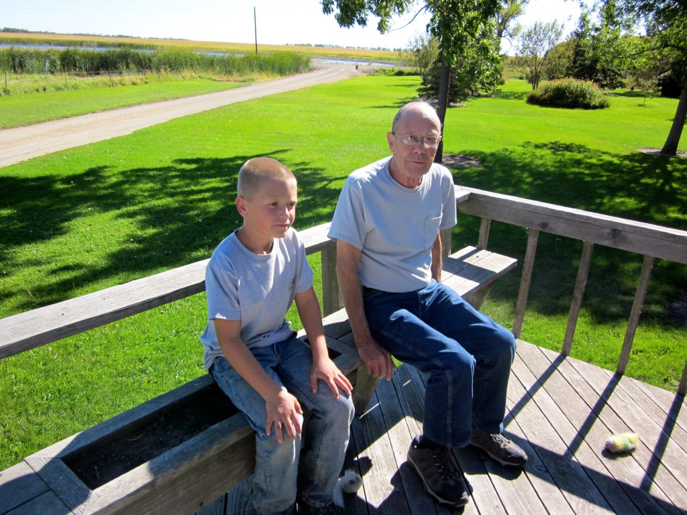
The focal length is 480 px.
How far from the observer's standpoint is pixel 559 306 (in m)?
4.85

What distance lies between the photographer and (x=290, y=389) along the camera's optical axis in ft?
6.03

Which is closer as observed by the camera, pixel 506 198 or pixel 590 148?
pixel 506 198

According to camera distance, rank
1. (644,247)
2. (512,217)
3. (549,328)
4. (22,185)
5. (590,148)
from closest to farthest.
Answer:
(644,247), (512,217), (549,328), (22,185), (590,148)

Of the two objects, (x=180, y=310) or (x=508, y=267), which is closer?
(x=508, y=267)

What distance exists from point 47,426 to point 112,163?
27.0ft

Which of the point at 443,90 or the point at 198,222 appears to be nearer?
the point at 198,222

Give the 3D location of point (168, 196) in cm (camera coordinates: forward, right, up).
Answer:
(802, -289, 102)

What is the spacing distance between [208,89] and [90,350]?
2455cm

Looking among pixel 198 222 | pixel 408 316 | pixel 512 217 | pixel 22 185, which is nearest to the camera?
pixel 408 316

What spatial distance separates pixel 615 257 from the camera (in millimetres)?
5828

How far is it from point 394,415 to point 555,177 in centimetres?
813

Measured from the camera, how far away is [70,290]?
485 cm

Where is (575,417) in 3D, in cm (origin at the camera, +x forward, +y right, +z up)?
(263, 126, -87)

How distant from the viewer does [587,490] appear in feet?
7.06

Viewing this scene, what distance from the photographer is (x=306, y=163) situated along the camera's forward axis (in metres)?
10.4

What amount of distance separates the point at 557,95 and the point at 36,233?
2432 cm

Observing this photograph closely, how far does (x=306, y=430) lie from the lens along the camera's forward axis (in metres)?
1.86

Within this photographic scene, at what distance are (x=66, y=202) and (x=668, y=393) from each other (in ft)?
26.5

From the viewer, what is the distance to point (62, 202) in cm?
763

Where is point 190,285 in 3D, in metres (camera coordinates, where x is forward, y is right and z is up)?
(1.96, -0.62, -0.11)

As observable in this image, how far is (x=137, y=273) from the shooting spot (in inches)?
207

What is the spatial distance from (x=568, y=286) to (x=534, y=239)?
248 centimetres
